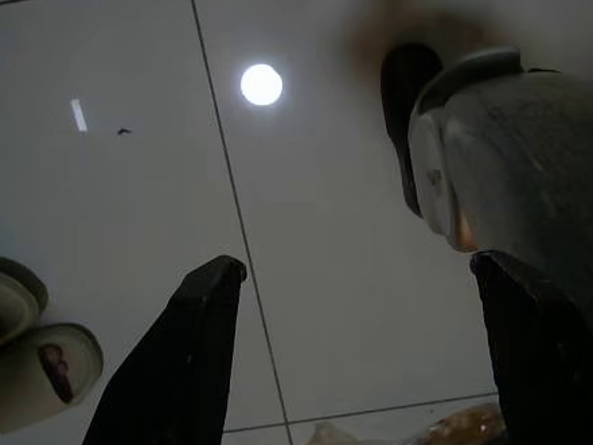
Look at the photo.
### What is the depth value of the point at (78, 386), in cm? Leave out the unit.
72.2

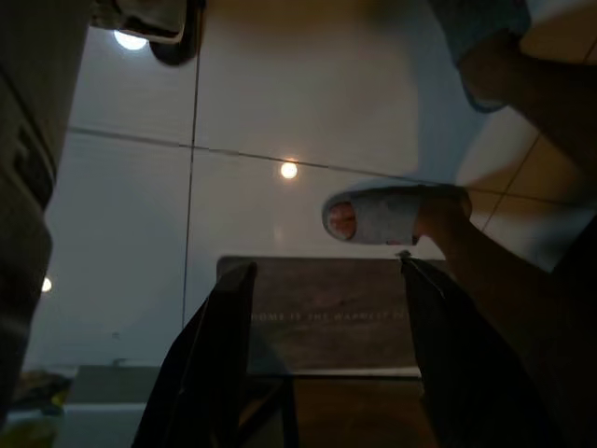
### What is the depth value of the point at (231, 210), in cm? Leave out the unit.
63.5

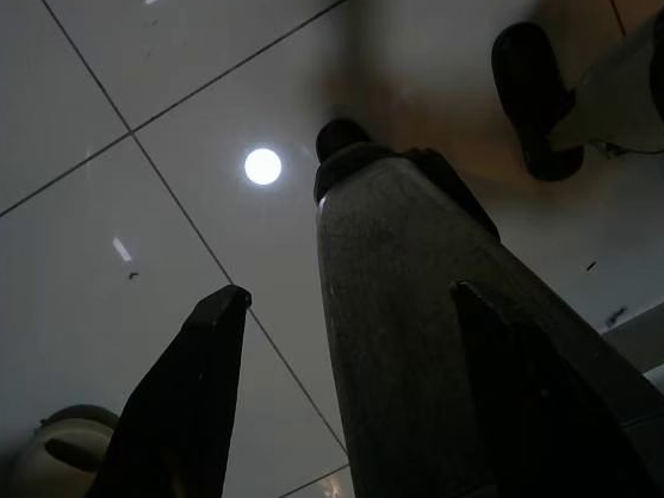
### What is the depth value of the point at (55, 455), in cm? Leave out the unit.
68.3

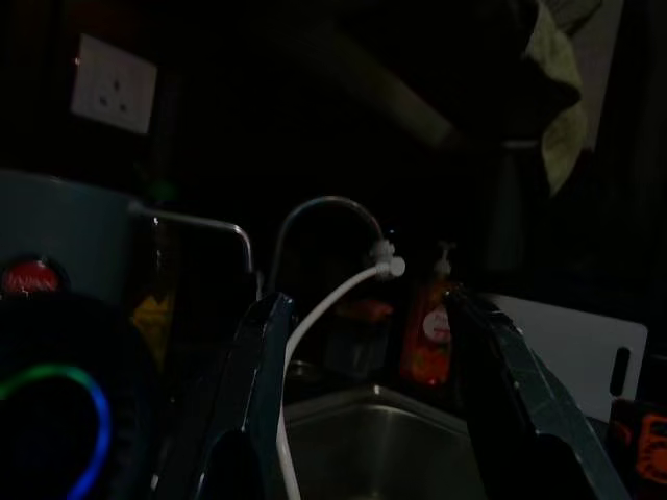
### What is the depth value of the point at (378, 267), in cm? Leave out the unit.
60.4

